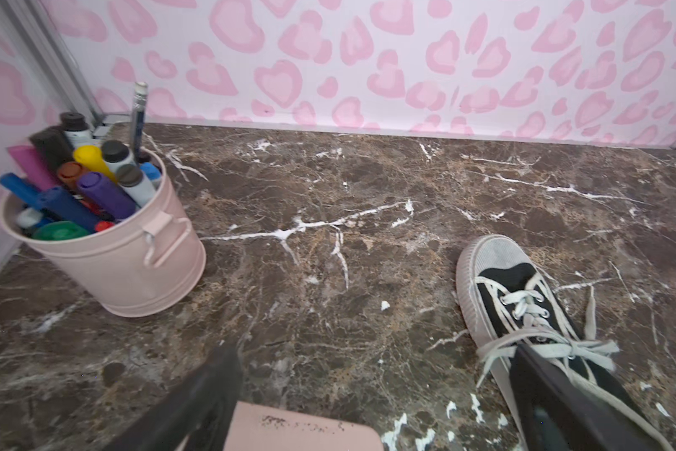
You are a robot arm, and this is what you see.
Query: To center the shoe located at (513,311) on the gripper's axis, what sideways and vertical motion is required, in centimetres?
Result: To center the shoe located at (513,311) on the tool axis, the gripper moves 14.1 cm to the right and 12.7 cm down.
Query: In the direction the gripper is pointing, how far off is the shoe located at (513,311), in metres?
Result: 0.136 m ahead.
